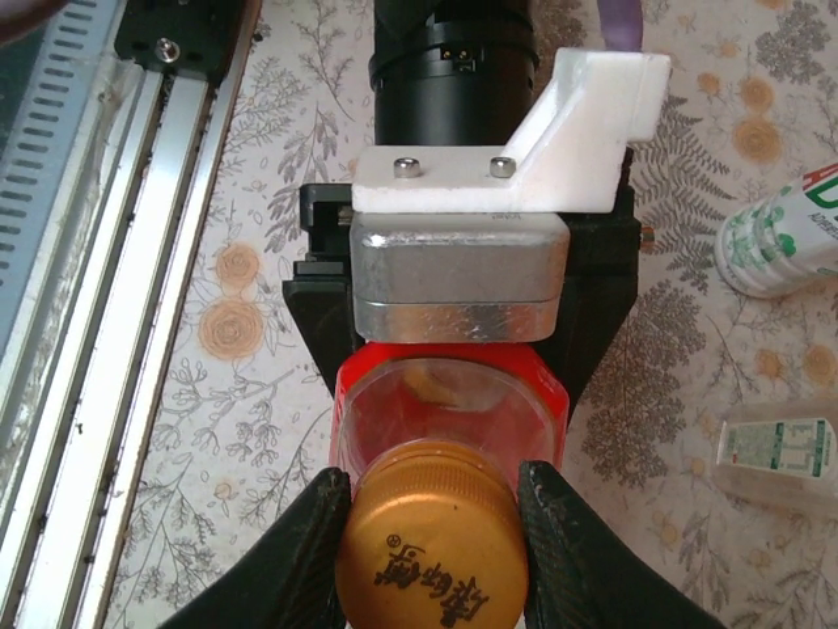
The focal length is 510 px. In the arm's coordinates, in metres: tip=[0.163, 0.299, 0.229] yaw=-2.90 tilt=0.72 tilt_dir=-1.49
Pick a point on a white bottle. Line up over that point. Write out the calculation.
White bottle: pixel (778, 243)
Going straight down, the gripper lands at: (431, 490)
Offset right in the picture ≈ 0.237 m
Offset up in the picture ≈ 0.123 m
Picture right, in the arm's axes = (cos(yaw), sin(yaw)) = (cos(-2.90), sin(-2.90)) = (-0.971, -0.239)
Picture up, in the arm's axes = (-sin(yaw), cos(yaw)) = (0.239, -0.971)
Move = offset right × picture right + offset up × picture up = 0.237 × (-0.971, -0.239) + 0.123 × (0.239, -0.971) = (-0.201, -0.176) m
Goal = tip + move = (0.163, 0.299) + (-0.201, -0.176) = (-0.038, 0.123) m
Length of the move = √((-0.201)² + (-0.176)²) = 0.267 m
Lined up before moving (within 0.02 m)? 0.267 ≥ 0.02, so no
